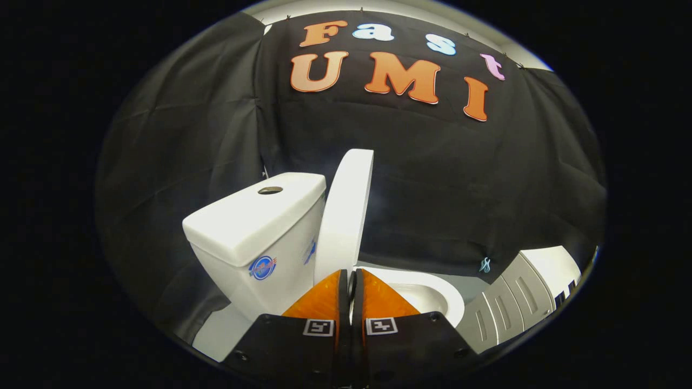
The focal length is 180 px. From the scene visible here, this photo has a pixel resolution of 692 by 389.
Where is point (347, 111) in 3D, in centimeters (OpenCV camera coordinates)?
(-2.4, -58.4, 87.6)

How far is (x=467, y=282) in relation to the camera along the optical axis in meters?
0.989

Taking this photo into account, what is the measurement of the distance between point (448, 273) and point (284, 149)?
62.00 inches

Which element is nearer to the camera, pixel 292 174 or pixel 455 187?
pixel 292 174

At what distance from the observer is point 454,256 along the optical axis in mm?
1130

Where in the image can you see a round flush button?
[270, 190]

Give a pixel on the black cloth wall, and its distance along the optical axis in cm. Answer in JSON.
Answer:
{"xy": [459, 178], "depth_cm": 91.4}

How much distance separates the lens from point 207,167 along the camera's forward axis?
2.274 feet

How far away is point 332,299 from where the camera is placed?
0.320ft

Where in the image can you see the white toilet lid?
[346, 216]

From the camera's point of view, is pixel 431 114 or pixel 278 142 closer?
pixel 431 114

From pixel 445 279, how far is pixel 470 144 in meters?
1.065

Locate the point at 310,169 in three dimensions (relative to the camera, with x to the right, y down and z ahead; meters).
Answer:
(-0.261, -0.229, 1.080)

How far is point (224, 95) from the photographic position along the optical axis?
624mm

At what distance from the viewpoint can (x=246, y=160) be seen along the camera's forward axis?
3.034 feet

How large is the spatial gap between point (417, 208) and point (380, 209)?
0.230 m

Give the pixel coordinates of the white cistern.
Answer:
(254, 227)

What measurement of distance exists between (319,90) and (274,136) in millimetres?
452

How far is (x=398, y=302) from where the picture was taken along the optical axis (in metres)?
0.090

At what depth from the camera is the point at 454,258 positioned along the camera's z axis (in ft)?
3.724

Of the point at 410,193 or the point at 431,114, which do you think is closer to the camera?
the point at 431,114
